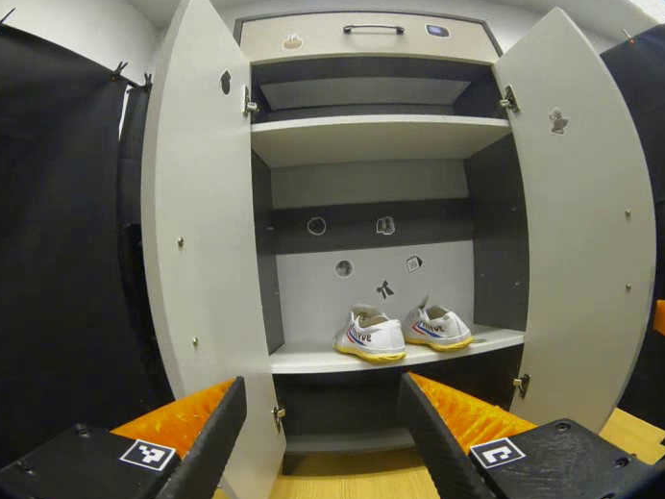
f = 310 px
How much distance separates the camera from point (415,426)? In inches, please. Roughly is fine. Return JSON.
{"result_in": 4}
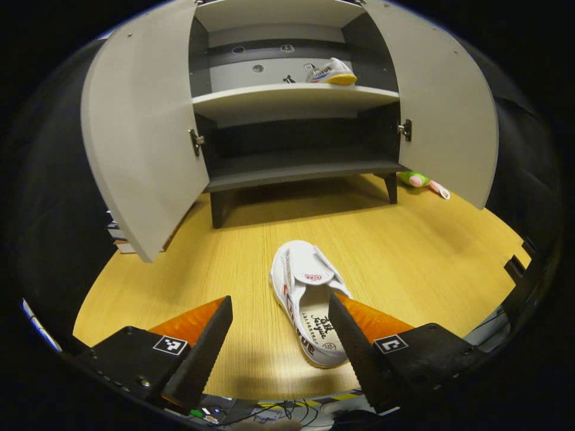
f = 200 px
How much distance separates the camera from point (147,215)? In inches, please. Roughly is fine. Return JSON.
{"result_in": 7}
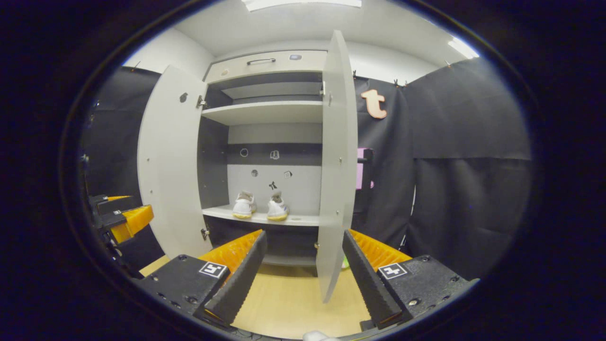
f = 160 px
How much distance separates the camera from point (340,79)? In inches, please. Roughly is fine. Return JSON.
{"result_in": 8}
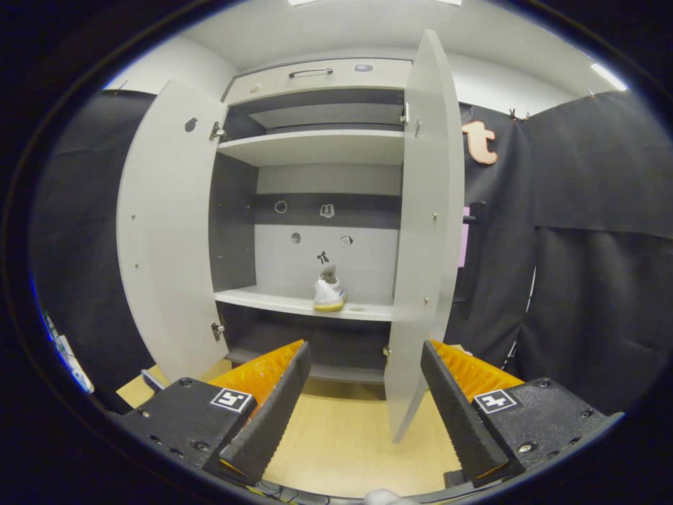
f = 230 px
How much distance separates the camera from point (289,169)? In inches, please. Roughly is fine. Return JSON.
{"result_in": 28}
